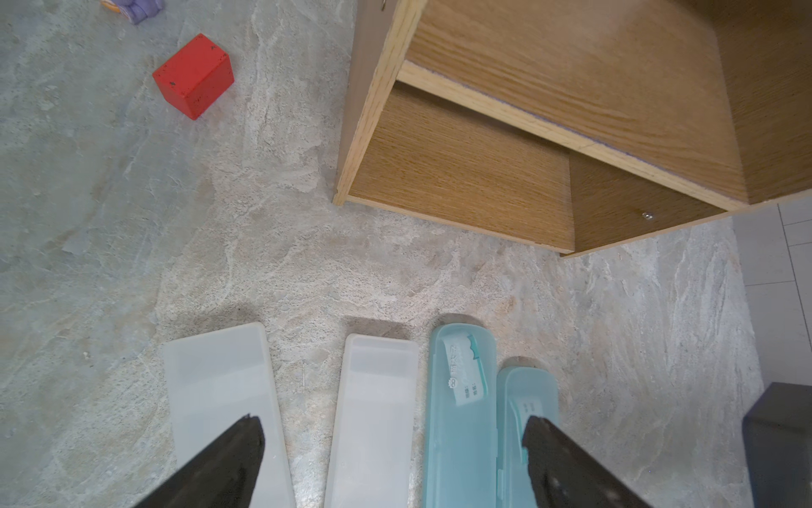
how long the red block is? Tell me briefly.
6.3 cm end to end.
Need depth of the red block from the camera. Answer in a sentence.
It's roughly 23.7 cm from the lens.
